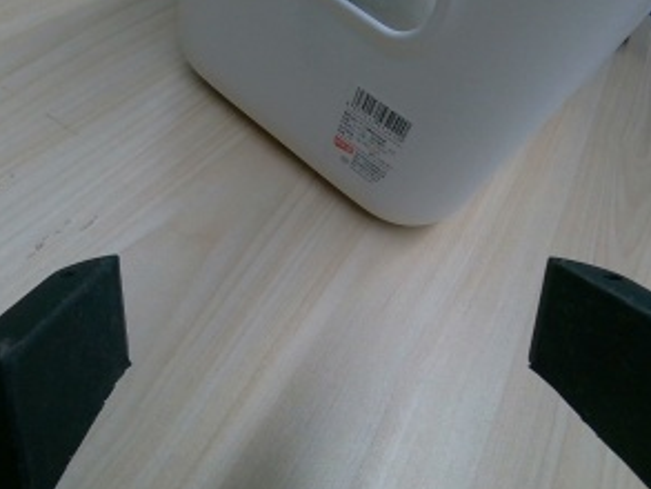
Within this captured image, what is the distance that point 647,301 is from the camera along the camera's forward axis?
0.08m

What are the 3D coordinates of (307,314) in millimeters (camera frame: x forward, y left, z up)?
(194, 8, -28)

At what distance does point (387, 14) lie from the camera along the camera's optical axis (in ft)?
0.86

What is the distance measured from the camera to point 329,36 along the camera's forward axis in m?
0.18

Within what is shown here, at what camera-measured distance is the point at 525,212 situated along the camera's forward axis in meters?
0.27

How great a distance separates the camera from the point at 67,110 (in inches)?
8.42

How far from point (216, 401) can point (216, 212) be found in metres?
0.08

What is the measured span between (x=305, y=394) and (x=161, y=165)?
119 millimetres

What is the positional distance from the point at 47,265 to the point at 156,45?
143 mm

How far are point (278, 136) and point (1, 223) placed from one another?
0.409 ft

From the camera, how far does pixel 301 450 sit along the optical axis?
16.5 centimetres

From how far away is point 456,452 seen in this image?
18.1 centimetres

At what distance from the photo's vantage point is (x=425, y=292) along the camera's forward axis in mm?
217

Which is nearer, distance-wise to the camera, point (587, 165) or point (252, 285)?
point (252, 285)

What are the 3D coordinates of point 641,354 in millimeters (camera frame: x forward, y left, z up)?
(78, -49, -17)

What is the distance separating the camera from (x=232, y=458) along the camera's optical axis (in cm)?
15.7

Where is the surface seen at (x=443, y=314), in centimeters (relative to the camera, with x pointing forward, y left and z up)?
(21.3, -5.0, -3.0)

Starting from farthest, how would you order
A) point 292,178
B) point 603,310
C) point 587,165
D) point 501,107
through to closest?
1. point 587,165
2. point 292,178
3. point 501,107
4. point 603,310

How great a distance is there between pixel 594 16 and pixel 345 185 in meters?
0.11

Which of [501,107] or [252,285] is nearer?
[501,107]

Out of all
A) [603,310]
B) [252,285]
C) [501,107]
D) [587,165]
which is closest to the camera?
[603,310]

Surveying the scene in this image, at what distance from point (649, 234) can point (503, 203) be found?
91mm

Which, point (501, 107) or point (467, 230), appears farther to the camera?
point (467, 230)
